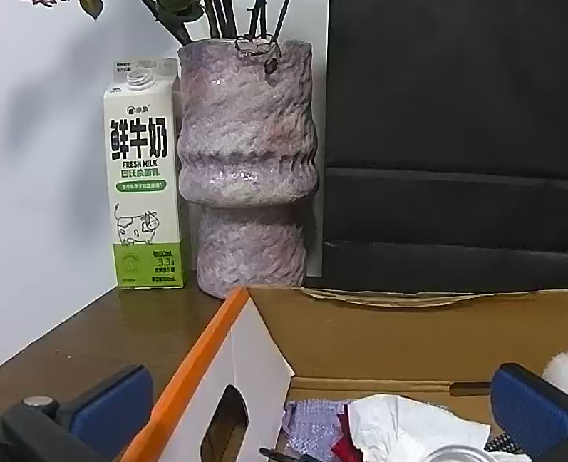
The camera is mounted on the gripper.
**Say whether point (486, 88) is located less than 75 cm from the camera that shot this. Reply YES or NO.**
YES

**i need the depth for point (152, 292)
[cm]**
Approximately 53.9 cm.

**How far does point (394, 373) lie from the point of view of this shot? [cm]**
Looks like 33.6 cm.

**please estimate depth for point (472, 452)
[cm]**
Roughly 19.4 cm.

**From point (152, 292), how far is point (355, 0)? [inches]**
Around 13.6 in, point to point.

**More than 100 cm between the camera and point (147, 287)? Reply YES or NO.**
NO

